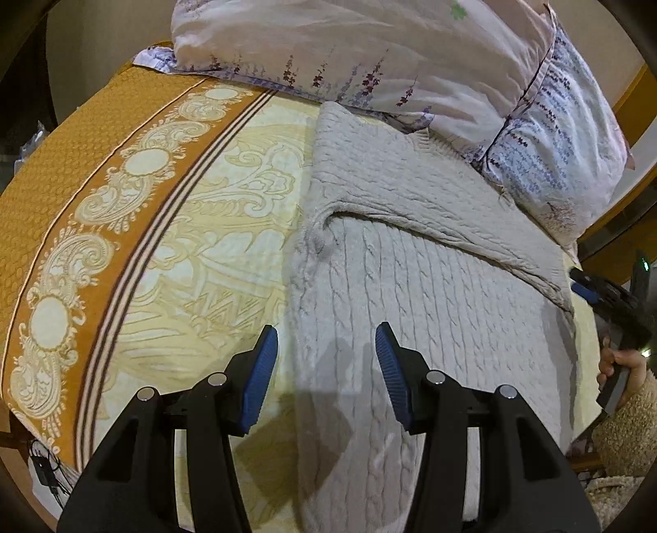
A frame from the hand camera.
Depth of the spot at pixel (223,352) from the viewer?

122 millimeters from the camera.

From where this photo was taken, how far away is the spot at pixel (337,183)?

Approximately 198 millimeters.

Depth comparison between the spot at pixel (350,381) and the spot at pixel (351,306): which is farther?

The more distant is the spot at pixel (351,306).

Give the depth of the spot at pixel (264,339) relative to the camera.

I'd estimate 109 millimeters.

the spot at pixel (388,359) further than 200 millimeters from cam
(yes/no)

No.

